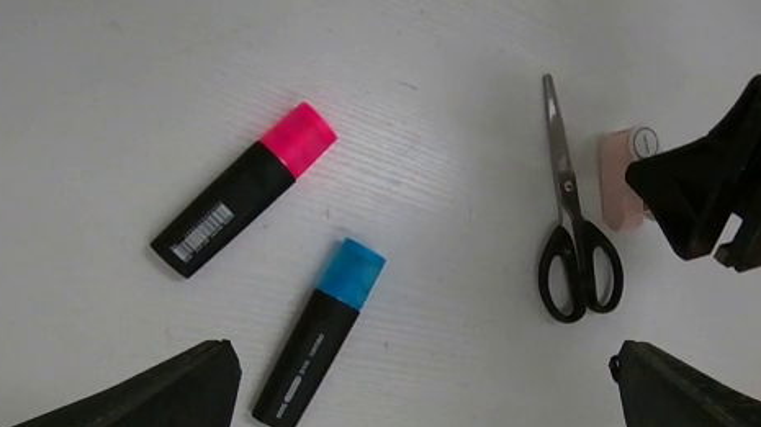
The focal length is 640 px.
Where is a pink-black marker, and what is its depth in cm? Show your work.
Pixel: (280, 156)
Edges: (169, 263), (319, 118)
Apparent size = √((319 − 169)² + (263 − 118)²) = 209 px
Actual size ≈ 10.2 cm
Distance from the camera = focal length × actual size / apparent size = 640 × 10.2 / 209 = 31.2 cm
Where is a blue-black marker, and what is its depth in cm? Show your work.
Pixel: (336, 303)
Edges: (270, 426), (365, 247)
Apparent size = √((365 − 270)² + (426 − 247)²) = 203 px
Actual size ≈ 10.3 cm
Distance from the camera = focal length × actual size / apparent size = 640 × 10.3 / 203 = 32.5 cm
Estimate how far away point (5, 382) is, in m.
0.281
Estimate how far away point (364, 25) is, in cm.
34.9
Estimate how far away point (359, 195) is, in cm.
35.1
